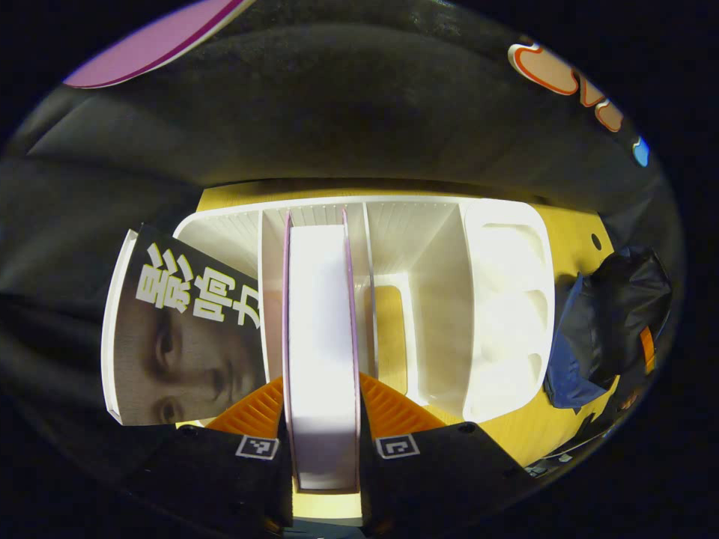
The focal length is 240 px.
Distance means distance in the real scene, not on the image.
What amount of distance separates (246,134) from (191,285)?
18.3cm

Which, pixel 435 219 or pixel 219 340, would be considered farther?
pixel 435 219

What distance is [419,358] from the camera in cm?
31.6

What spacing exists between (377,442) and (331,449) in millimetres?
33

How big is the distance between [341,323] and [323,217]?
4.66 inches

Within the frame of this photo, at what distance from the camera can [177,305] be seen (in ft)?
0.433

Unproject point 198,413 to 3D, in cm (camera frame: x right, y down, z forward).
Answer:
(-11.5, 12.5, 11.8)

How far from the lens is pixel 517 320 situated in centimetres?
19.0

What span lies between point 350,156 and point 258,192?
22.2 cm

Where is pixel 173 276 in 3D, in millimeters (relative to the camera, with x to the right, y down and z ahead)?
(-130, 5, 132)

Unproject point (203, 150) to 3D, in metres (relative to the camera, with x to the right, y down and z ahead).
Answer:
(-0.173, -0.160, 0.200)

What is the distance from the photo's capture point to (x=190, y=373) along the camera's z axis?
0.414ft

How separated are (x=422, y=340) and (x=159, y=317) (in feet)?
0.984

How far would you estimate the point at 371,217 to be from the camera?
209 millimetres

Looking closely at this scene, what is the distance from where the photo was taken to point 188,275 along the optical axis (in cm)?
14.7

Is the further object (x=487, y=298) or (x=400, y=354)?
(x=400, y=354)

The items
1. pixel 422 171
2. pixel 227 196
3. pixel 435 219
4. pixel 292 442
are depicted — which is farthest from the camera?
pixel 227 196

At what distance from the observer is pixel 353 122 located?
194mm

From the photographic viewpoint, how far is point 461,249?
0.200 m

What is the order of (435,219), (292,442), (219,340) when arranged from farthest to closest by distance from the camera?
(435,219)
(219,340)
(292,442)

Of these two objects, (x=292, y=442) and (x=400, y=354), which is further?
(x=400, y=354)

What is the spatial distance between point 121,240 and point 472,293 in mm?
537

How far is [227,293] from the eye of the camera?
0.189m
